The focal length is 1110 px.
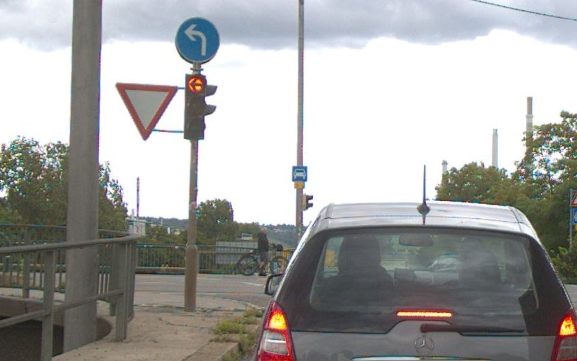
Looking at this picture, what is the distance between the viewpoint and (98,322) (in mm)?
14469

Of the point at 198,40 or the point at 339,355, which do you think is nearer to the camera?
the point at 339,355

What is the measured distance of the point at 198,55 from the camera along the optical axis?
15.6 metres

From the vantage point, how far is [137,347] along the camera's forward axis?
11.3 metres

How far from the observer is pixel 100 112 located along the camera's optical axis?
11986 millimetres

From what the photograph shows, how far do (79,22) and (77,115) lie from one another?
926mm

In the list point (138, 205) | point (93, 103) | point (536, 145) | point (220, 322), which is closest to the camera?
point (93, 103)

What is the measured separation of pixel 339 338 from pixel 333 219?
22.4 inches

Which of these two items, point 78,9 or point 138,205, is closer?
point 78,9

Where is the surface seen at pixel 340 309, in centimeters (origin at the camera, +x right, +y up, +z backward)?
(24, -57, -519)

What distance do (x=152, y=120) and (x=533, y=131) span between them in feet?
207

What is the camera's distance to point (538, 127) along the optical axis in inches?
2957

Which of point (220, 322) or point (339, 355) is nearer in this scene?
point (339, 355)

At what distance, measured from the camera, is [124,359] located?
34.0 ft

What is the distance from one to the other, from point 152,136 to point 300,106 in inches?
1242

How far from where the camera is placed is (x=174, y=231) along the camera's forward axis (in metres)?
39.0

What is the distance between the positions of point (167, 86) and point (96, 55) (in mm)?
3790

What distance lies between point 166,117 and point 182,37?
1.08 metres

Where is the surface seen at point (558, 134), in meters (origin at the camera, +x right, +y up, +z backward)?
(17.72, 2.94, -71.74)

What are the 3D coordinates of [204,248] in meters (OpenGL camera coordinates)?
(-3.08, -2.38, -41.67)

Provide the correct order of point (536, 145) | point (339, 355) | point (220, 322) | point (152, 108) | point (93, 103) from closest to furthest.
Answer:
point (339, 355), point (93, 103), point (220, 322), point (152, 108), point (536, 145)

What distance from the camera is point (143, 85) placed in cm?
1555

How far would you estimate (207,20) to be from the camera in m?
15.6
